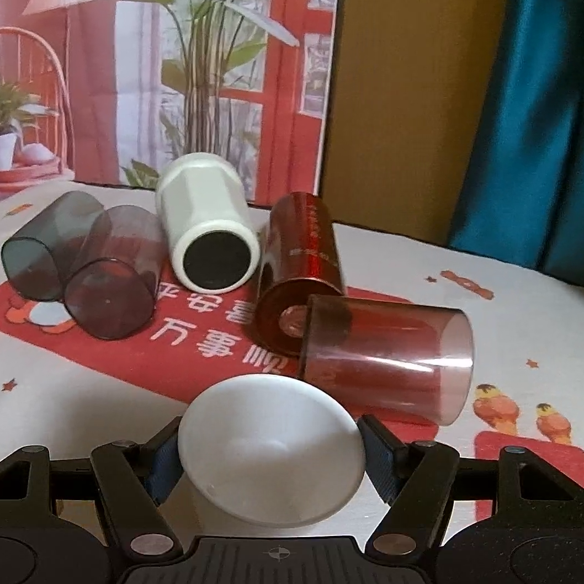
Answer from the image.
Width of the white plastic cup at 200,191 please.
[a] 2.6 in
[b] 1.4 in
a
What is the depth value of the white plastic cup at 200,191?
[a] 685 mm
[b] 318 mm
b
